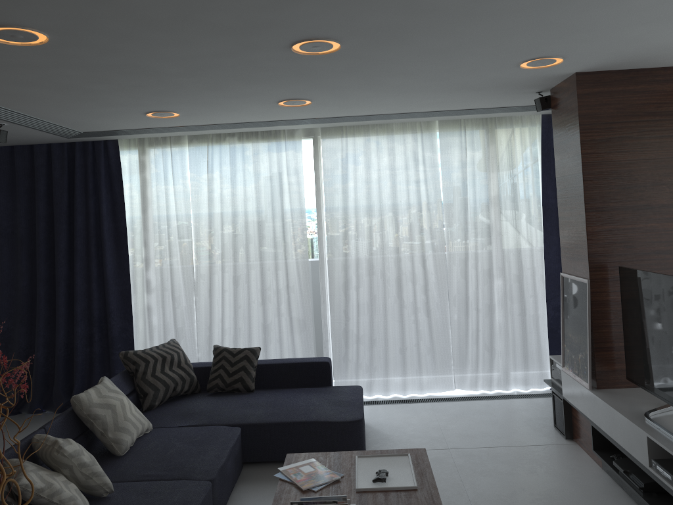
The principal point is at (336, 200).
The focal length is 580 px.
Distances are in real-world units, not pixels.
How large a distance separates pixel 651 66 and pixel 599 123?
485 millimetres

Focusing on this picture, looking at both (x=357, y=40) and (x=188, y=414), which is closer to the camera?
(x=357, y=40)

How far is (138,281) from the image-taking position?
18.4 ft

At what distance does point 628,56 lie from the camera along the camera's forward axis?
344 cm

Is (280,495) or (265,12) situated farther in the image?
(280,495)

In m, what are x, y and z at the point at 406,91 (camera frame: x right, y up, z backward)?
(0.49, 0.77, -4.08)

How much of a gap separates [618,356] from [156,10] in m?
3.38

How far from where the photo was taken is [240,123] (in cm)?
501

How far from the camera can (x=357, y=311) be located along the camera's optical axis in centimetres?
544

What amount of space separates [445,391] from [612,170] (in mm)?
2685

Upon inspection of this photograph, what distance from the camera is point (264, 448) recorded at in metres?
4.02

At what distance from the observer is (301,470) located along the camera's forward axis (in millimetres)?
3093

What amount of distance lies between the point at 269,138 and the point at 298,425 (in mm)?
2684

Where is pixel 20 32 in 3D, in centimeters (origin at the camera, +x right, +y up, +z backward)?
(-135, 72, -248)

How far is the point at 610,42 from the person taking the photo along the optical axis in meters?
3.13

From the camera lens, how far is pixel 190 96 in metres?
3.90

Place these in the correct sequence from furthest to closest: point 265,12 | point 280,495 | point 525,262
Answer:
point 525,262
point 280,495
point 265,12

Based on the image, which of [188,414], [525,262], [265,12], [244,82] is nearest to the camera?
[265,12]

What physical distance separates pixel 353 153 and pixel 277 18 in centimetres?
305

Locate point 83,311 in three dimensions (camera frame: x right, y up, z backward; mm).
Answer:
(-2403, -1052, -5521)

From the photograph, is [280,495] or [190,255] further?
[190,255]

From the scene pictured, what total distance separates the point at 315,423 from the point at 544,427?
5.94 ft

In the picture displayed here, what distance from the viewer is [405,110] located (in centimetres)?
481
